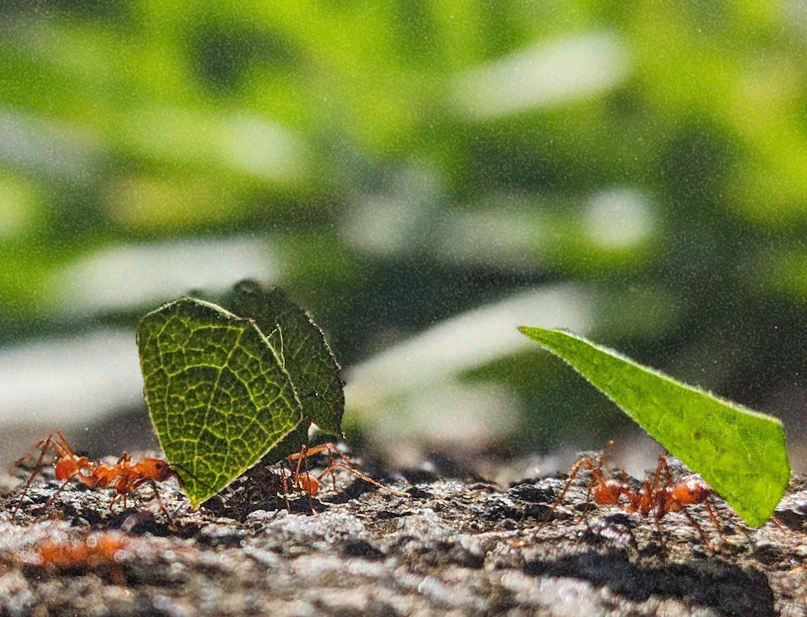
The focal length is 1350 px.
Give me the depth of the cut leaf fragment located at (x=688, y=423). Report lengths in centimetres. 7.1 centimetres
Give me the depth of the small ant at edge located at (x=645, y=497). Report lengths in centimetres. 8.1 centimetres
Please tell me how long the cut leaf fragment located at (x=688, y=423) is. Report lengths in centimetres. 1.6 centimetres
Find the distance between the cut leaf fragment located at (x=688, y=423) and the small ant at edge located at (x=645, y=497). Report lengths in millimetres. 11 millimetres
